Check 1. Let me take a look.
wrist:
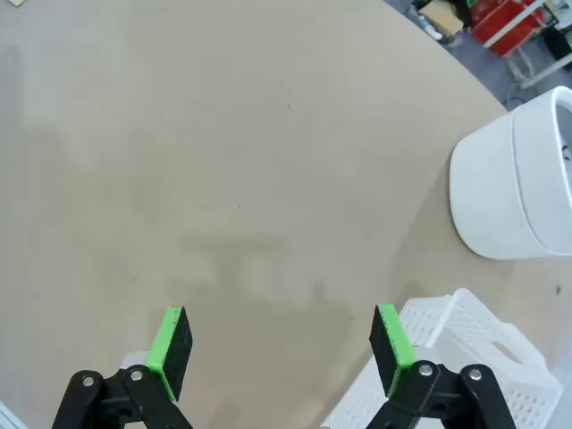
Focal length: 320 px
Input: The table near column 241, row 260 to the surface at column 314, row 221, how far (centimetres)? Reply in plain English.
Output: A string stretched from the table near column 241, row 260 to the surface at column 314, row 221 would measure 6.5 cm.
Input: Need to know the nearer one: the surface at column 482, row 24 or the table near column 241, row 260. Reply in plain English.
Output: Checking the surface at column 482, row 24 against the table near column 241, row 260, the one with less depth is the table near column 241, row 260.
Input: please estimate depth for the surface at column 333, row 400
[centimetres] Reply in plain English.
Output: From where the picture was taken, the surface at column 333, row 400 is about 24.1 cm away.
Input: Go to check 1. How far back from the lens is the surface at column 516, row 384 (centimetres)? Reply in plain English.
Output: The z-distance from the camera to the surface at column 516, row 384 is 25.3 cm.
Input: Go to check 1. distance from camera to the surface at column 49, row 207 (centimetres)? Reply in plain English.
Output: From the lens, the surface at column 49, row 207 is about 21.7 cm away.
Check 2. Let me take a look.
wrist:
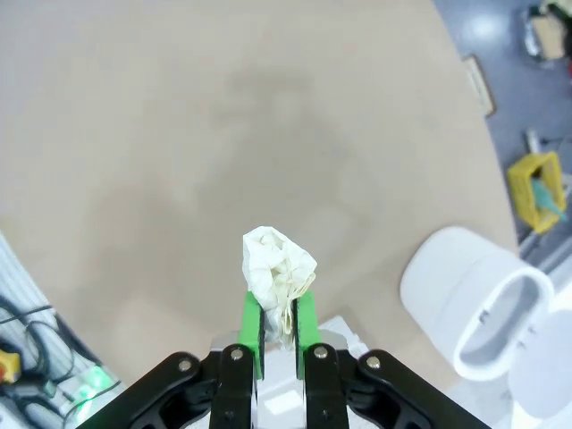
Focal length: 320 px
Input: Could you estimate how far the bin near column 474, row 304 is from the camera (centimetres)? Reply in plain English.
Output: In camera coordinates, the bin near column 474, row 304 has a depth of 25.6 cm.
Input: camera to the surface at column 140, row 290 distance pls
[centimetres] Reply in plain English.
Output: Looking through the camera, the surface at column 140, row 290 is about 34.5 cm away.
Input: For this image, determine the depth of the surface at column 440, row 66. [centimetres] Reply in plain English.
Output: The surface at column 440, row 66 sits 30.9 cm from the camera.
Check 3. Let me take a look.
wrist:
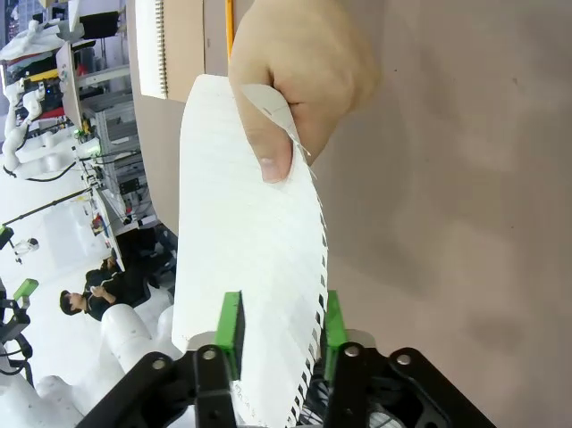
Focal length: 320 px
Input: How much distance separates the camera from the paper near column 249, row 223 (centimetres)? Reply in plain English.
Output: From the lens, the paper near column 249, row 223 is about 18.8 cm away.
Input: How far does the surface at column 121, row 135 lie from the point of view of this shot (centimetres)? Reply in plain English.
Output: The range from the camera to the surface at column 121, row 135 is 238.5 cm.
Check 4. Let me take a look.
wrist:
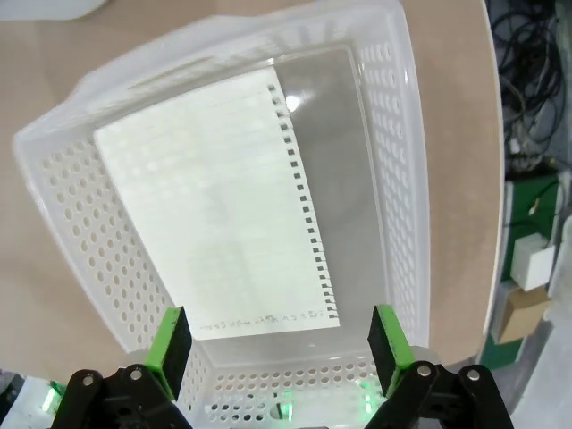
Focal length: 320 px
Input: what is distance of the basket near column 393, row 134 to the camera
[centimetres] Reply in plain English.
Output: The basket near column 393, row 134 has a depth from the camera of 15.2 cm.
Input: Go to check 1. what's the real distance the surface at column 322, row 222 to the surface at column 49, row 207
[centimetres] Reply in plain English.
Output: The distance from the surface at column 322, row 222 to the surface at column 49, row 207 is 22.8 cm.
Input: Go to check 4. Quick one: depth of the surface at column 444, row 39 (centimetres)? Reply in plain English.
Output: From where the picture was taken, the surface at column 444, row 39 is about 16.5 cm away.
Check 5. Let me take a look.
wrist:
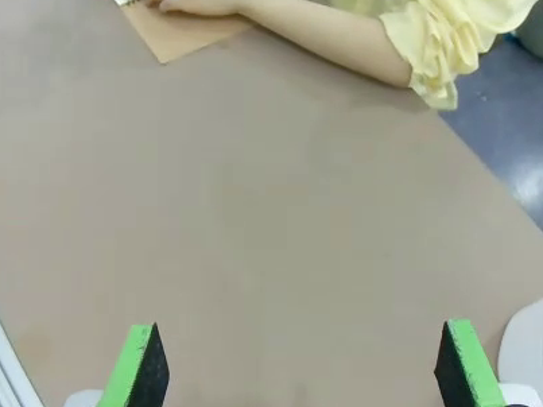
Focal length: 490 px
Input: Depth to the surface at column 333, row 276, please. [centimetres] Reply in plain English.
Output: The distance between the camera and the surface at column 333, row 276 comes out to 51.9 cm.
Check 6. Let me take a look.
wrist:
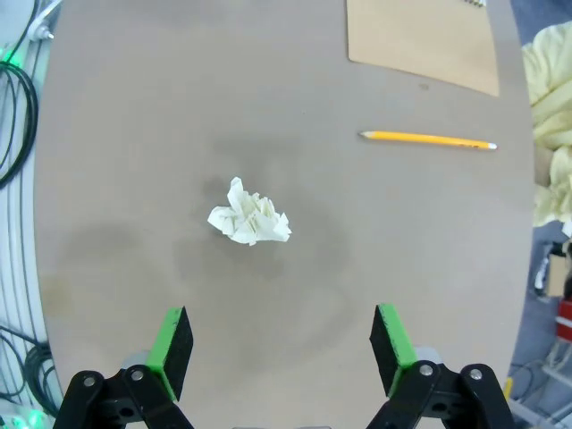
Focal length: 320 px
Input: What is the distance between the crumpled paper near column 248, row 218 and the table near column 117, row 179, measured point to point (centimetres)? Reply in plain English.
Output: The estimated distance from the table near column 117, row 179 to the crumpled paper near column 248, row 218 is 13.0 cm.
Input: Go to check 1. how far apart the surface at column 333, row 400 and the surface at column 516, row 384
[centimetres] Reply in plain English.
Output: The segment joining the surface at column 333, row 400 and the surface at column 516, row 384 has a length of 20.7 cm.
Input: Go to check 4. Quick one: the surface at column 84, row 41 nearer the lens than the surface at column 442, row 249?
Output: yes
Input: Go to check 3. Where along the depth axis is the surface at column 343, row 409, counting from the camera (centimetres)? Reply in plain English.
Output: The z-distance from the camera to the surface at column 343, row 409 is 7.5 cm.
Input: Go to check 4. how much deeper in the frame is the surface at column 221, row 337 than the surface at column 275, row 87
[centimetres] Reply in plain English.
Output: Along the optical axis, the surface at column 221, row 337 lies beyond the surface at column 275, row 87 by 10.3 cm.
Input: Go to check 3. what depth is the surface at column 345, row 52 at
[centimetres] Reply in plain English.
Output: From where the picture was taken, the surface at column 345, row 52 is about 15.0 cm away.
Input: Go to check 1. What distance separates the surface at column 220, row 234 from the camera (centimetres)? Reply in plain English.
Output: The z-distance from the camera to the surface at column 220, row 234 is 24.2 cm.
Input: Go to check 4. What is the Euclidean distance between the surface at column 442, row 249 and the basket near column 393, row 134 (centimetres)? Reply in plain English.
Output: The segment joining the surface at column 442, row 249 and the basket near column 393, row 134 has a length of 12.5 cm.
